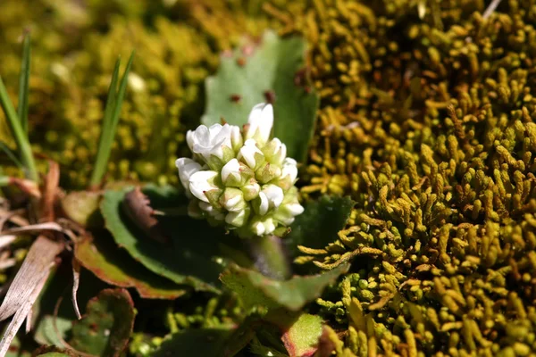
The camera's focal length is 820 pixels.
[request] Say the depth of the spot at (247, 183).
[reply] 11.1 centimeters
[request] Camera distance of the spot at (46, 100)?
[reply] 15.2 centimeters
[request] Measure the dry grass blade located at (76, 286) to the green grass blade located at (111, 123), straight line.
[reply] 2.5 centimeters
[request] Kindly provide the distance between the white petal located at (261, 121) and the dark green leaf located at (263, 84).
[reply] 2.2 centimeters
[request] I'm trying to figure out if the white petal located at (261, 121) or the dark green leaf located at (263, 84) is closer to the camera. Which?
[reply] the white petal
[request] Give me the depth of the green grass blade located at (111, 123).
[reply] 12.2 centimeters
